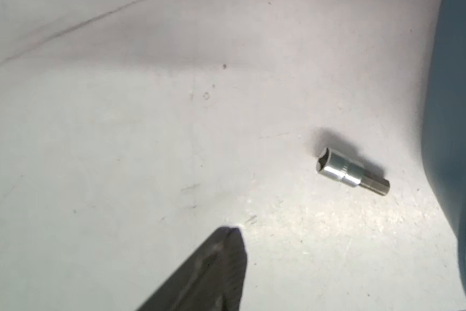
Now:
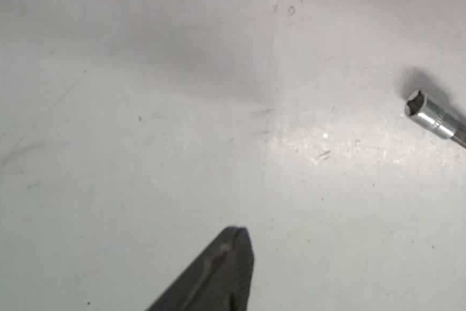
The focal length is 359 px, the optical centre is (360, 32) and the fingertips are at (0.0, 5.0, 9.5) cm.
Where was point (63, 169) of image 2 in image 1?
[0, 273]
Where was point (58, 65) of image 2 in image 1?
out of view
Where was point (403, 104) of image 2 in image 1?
[315, 162]
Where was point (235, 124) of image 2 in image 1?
[165, 203]
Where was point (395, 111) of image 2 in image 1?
[309, 169]
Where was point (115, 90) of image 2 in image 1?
[50, 189]
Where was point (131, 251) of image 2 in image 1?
out of view
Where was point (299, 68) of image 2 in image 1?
[218, 144]
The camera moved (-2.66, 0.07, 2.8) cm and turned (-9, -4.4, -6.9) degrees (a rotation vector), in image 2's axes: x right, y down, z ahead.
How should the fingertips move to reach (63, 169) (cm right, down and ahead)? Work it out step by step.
Match in image 1: (0, 273)
Lens distortion: small, but non-square pixels can throw off triangulation
Depth by eye ~ 11.8 cm
Right of the camera ~ -9.8 cm
Down from the camera ~ 4.2 cm
Offset = (right, down, depth) - fingertips = (-9.8, 4.2, 11.8) - (0.0, 5.0, 9.5) = (-9.8, -0.8, 2.3) cm
If I closed now, would that point be between the fingertips? no
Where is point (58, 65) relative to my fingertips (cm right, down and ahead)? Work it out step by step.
Match in image 1: out of view, so can't triangulate
Depth by eye ~ 10.6 cm
Right of the camera = (x - centre x) * depth / focal length = (58 - 360) * 10.6 / 359 = -8.9 cm
Down from the camera = (y - centre y) * depth / focal length = (65 - 32) * 10.6 / 359 = 1.0 cm
Offset = (right, down, depth) - fingertips = (-8.9, 1.0, 10.6) - (0.0, 5.0, 9.5) = (-8.9, -4.0, 1.1) cm
If I closed now, would that point be between the fingertips? no
